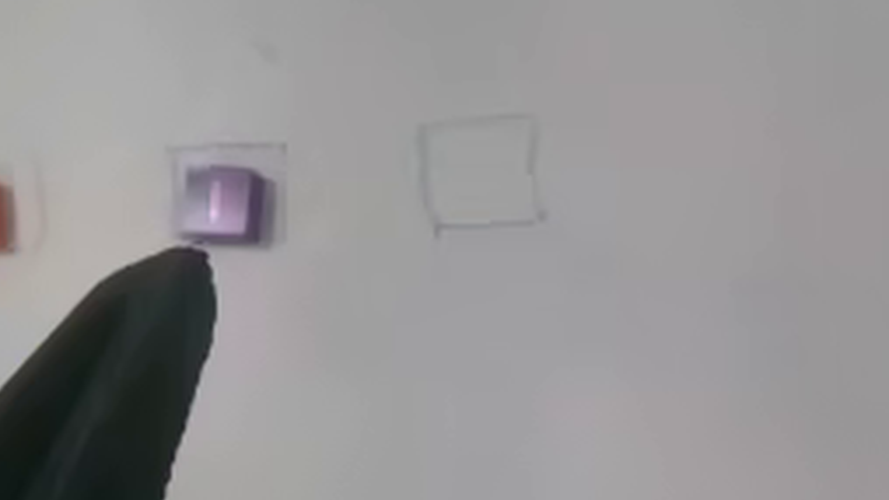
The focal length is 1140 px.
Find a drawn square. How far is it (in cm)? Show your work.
Position in the image: (481, 148)
Endpoints: (420, 178), (535, 169)
Apparent size = √((535 - 420)² + (178 - 169)²) = 115 px
Actual size ≈ 4.9 cm
Depth = focal length · actual size / apparent size = 1140 · 4.9 / 115 = 48.6 cm
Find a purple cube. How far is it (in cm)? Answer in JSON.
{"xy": [222, 194], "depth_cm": 48.7}
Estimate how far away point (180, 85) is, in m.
0.506
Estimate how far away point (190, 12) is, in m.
0.511
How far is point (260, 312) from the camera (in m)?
0.486
